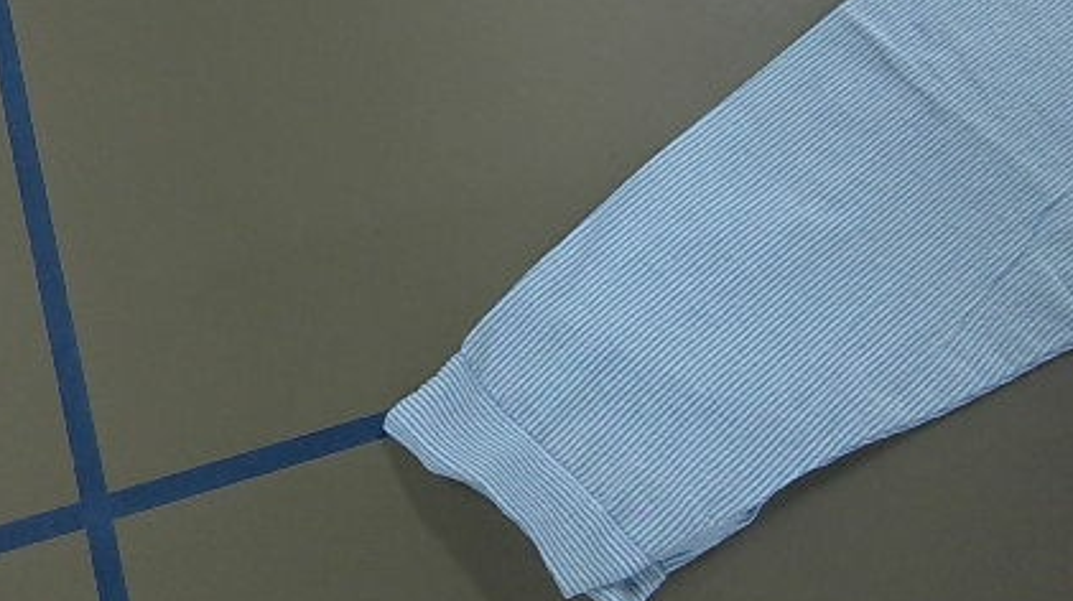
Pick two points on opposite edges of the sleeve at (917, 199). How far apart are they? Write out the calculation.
True size ≈ 16.9 cm
Endpoints: (806, 37), (1033, 366)
Size in the image = sqrt((1033 - 806)^2 + (366 - 37)^2) = 400 px
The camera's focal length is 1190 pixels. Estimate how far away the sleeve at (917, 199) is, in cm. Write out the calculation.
Distance = focal length * true size / size in the image = 1190 * 16.9 / 400 = 50.3 cm
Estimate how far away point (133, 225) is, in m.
0.483
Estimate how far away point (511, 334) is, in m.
0.475
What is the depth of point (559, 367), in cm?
46.9
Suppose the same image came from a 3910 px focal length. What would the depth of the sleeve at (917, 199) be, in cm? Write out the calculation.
Distance = focal length * true size / size in the image = 3910 * 16.9 / 400 = 165.2 cm
